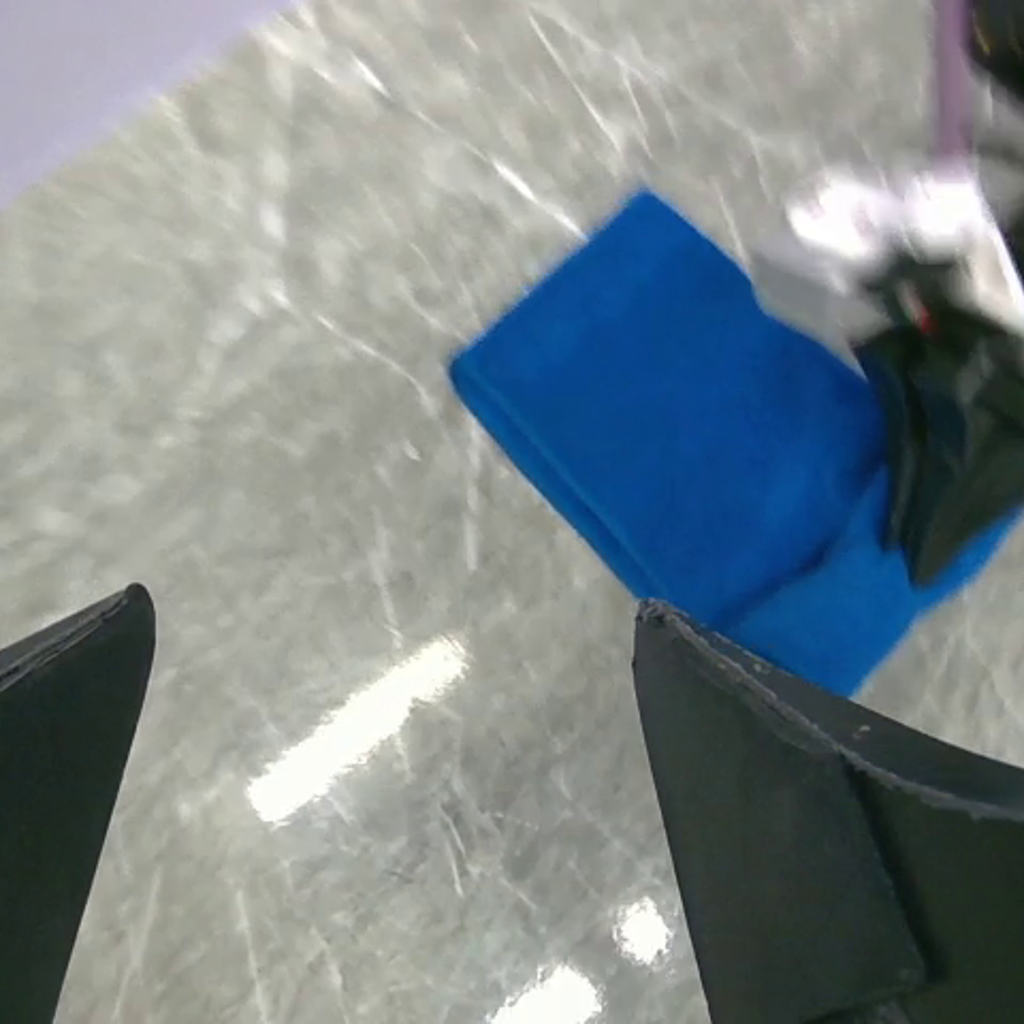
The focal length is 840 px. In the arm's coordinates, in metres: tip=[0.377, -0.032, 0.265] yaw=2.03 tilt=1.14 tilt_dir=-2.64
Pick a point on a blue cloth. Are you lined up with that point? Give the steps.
Blue cloth: pixel (698, 438)
Spot straight below the gripper: (463, 690)
Error right in the picture: about 0.116 m
Error up in the picture: about 0.122 m
Picture right, in the arm's axes = (cos(yaw), sin(yaw)) = (cos(2.03), sin(2.03)) = (-0.443, 0.896)
Picture up, in the arm's axes = (-sin(yaw), cos(yaw)) = (-0.896, -0.443)
Move = error right * picture right + error up * picture up = 0.116 * (-0.443, 0.896) + 0.122 * (-0.896, -0.443) = (-0.161, 0.050) m
New position = tip + move = (0.377, -0.032) + (-0.161, 0.050) = (0.216, 0.018) m
Length of the move = sqrt((-0.161)^2 + 0.050^2) = 0.169 m
Lined up (within 0.02 m)? 0.169 >= 0.02, so no
